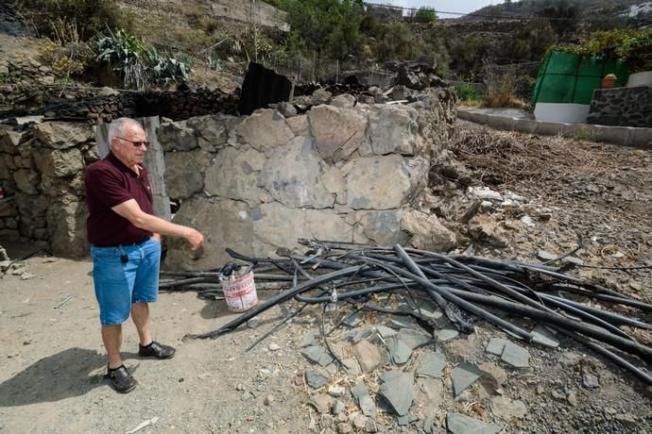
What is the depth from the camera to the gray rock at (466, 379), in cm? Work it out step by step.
Edge pixels: (453, 392), (480, 370)
True span across the line of sight ≈ 18.2 cm
Span in the image = √((480 - 453)² + (392 - 370)²) = 35 px
Focal length ≈ 330 px
Depth = focal length × true span / span in the image = 330 × 18.2 / 35 = 171.6 cm
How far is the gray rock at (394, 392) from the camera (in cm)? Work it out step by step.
Edge pixels: (398, 369), (398, 415)
True span across the line of sight ≈ 23.0 cm
Span in the image = 415 - 369 = 46 px
Depth = focal length × true span / span in the image = 330 × 23.0 / 46 = 165.0 cm
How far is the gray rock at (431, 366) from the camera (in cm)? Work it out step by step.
Edge pixels: (417, 365), (446, 365)
True span across the line of sight ≈ 15.5 cm
Span in the image = 446 - 417 = 29 px
Depth = focal length × true span / span in the image = 330 × 15.5 / 29 = 176.4 cm
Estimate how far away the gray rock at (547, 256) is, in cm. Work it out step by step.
Edge pixels: (536, 253), (557, 258)
True span across the line of sight ≈ 17.4 cm
Span in the image = √((557 - 536)² + (258 - 253)²) = 22 px
Depth = focal length × true span / span in the image = 330 × 17.4 / 22 = 261.0 cm
